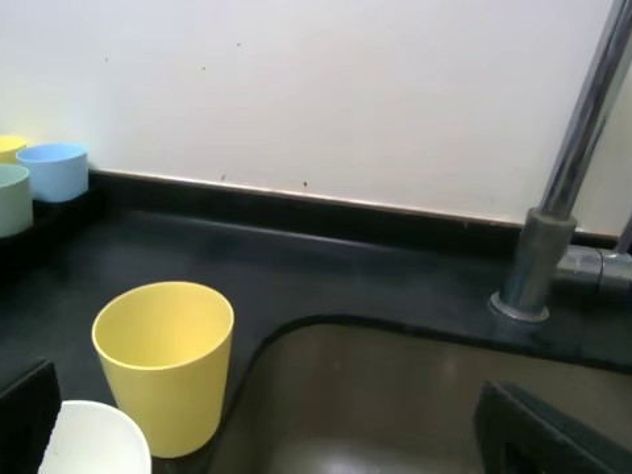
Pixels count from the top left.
Can I get the width of the yellow cup at 161,328 in inches? Answer: About 2.6in.
Give the depth of the yellow cup at 161,328 relative to the camera. Answer in inches. Answer: Maybe 11.1in.
What size is the yellow cup at 161,328 along its longest edge in inches? Answer: 4.0in.
distance camera the faucet
Answer in inches. Answer: About 13.9in from the camera.
How far does the camera sit from the blue cup at 53,159 in inches? Answer: Around 18.8in.
